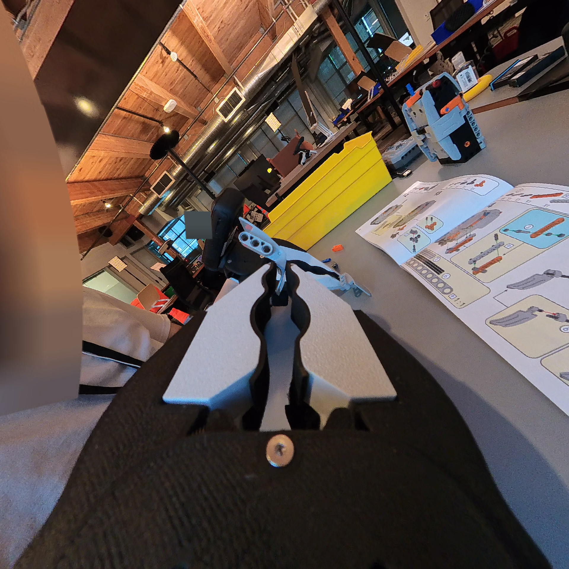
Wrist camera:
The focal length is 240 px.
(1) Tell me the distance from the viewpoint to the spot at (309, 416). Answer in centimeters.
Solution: 20.0
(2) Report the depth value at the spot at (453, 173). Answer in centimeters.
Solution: 33.4
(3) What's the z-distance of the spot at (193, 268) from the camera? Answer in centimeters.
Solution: 359.2
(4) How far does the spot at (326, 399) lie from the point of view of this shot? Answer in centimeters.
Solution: 6.8
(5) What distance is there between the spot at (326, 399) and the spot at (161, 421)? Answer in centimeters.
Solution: 4.3
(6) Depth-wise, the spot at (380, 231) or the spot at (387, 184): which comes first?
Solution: spot at (380, 231)
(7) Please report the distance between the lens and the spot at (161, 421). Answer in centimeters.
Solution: 5.9
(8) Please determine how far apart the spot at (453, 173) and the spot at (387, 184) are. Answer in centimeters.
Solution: 16.5
